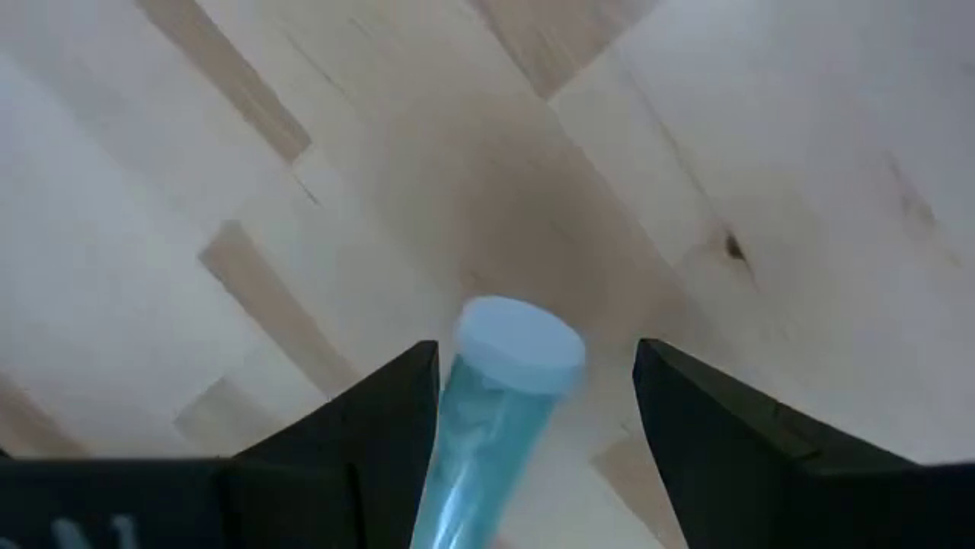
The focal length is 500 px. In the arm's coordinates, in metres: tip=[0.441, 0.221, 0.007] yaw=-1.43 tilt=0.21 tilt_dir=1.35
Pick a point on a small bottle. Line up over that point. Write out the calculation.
Small bottle: pixel (520, 363)
Where the gripper would land: (543, 355)
Offset right in the image ≈ -0.005 m
Offset up in the image ≈ -0.001 m
Image right, in the arm's axes = (cos(yaw), sin(yaw)) = (cos(-1.43), sin(-1.43)) = (0.140, -0.990)
Image up, in the arm's axes = (-sin(yaw), cos(yaw)) = (0.990, 0.140)
Move = offset right × image right + offset up × image up = -0.005 × (0.140, -0.990) + (-0.001) × (0.990, 0.140) = (-0.002, 0.005) m
Goal = tip + move = (0.441, 0.221) + (-0.002, 0.005) = (0.439, 0.226) m
Length of the move = √((-0.002)² + 0.005²) = 0.005 m
Lined up before the move (within 0.02 m)? 0.005 < 0.02, so yes
